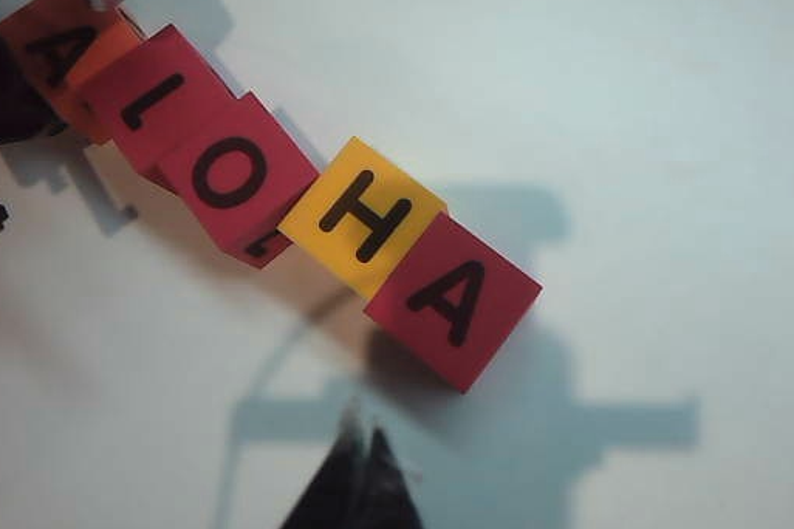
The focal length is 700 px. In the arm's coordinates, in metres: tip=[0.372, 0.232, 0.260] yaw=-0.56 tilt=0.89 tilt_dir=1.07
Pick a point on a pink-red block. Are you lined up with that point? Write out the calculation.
Pink-red block: pixel (455, 297)
Where the gripper would land, going straight down: (451, 428)
Error right in the image ≈ 0.004 m
Error up in the image ≈ 0.048 m
Image right, in the arm's axes = (cos(yaw), sin(yaw)) = (cos(-0.56), sin(-0.56)) = (0.847, -0.531)
Image up, in the arm's axes = (-sin(yaw), cos(yaw)) = (0.531, 0.847)
Move = error right × image right + error up × image up = 0.004 × (0.847, -0.531) + 0.048 × (0.531, 0.847) = (0.029, 0.039) m
Target = tip + move = (0.372, 0.232) + (0.029, 0.039) = (0.401, 0.271) m
Length of the move = √(0.029² + 0.039²) = 0.049 m
Lined up (within 0.02 m)? 0.049 ≥ 0.02, so no
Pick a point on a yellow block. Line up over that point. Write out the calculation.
Yellow block: pixel (366, 211)
Where the gripper would land, going straight down: (451, 428)
Error right in the image ≈ -0.033 m
Error up in the image ≈ 0.082 m
Image right, in the arm's axes = (cos(yaw), sin(yaw)) = (cos(-0.56), sin(-0.56)) = (0.847, -0.531)
Image up, in the arm's axes = (-sin(yaw), cos(yaw)) = (0.531, 0.847)
Move = error right × image right + error up × image up = -0.033 × (0.847, -0.531) + 0.082 × (0.531, 0.847) = (0.016, 0.087) m
Target = tip + move = (0.372, 0.232) + (0.016, 0.087) = (0.388, 0.319) m
Length of the move = √(0.016² + 0.087²) = 0.088 m
Lined up before moving (within 0.02 m)? 0.088 ≥ 0.02, so no
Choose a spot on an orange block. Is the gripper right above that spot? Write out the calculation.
Orange block: pixel (62, 40)
Where the gripper would land, going straight down: (451, 428)
Error right in the image ≈ -0.172 m
Error up in the image ≈ 0.160 m
Image right, in the arm's axes = (cos(yaw), sin(yaw)) = (cos(-0.56), sin(-0.56)) = (0.847, -0.531)
Image up, in the arm's axes = (-sin(yaw), cos(yaw)) = (0.531, 0.847)
Move = error right × image right + error up × image up = -0.172 × (0.847, -0.531) + 0.160 × (0.531, 0.847) = (-0.061, 0.227) m
Target = tip + move = (0.372, 0.232) + (-0.061, 0.227) = (0.311, 0.459) m
Length of the move = √((-0.061)² + 0.227²) = 0.235 m
Lined up (within 0.02 m)? 0.235 ≥ 0.02, so no
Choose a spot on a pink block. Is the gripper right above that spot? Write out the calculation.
Pink block: pixel (239, 172)
Where the gripper would land, going straight down: (451, 428)
Error right in the image ≈ -0.087 m
Error up in the image ≈ 0.099 m
Image right, in the arm's axes = (cos(yaw), sin(yaw)) = (cos(-0.56), sin(-0.56)) = (0.847, -0.531)
Image up, in the arm's axes = (-sin(yaw), cos(yaw)) = (0.531, 0.847)
Move = error right × image right + error up × image up = -0.087 × (0.847, -0.531) + 0.099 × (0.531, 0.847) = (-0.021, 0.130) m
Target = tip + move = (0.372, 0.232) + (-0.021, 0.130) = (0.351, 0.362) m
Length of the move = √((-0.021)² + 0.130²) = 0.132 m
Lined up (within 0.02 m)? 0.132 ≥ 0.02, so no
